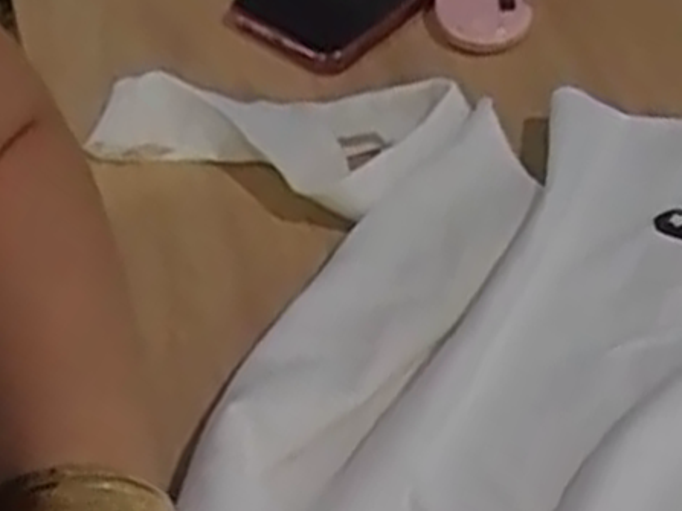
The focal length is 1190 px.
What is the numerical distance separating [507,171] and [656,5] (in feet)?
0.545

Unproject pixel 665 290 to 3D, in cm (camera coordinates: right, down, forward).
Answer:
(14.0, 1.5, 50.6)

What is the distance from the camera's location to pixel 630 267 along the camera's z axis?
20.23 inches

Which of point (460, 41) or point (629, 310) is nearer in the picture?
point (629, 310)

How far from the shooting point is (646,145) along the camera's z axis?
0.559 meters

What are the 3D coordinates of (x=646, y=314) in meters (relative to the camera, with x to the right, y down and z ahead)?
(0.130, 0.025, 0.499)

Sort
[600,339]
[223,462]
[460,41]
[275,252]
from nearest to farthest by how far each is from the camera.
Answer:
[223,462], [600,339], [275,252], [460,41]

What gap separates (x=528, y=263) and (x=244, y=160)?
148mm

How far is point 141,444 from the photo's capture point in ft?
1.114

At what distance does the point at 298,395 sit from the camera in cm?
46.6

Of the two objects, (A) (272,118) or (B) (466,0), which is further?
(B) (466,0)

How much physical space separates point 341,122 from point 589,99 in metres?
0.120

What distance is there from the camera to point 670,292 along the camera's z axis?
506 mm

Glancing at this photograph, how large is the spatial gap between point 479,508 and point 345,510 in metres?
0.051

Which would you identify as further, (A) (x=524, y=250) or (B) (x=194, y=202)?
(B) (x=194, y=202)

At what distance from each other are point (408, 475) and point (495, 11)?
0.278 meters

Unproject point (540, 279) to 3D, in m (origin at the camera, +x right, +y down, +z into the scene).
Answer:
(0.086, 0.010, 0.508)

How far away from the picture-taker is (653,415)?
460mm

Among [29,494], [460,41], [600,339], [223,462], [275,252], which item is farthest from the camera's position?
[460,41]

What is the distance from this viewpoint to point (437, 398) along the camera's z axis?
47.5 centimetres

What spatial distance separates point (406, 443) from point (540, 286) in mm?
96

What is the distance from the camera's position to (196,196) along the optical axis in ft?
1.905

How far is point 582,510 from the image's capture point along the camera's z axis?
43.8 centimetres
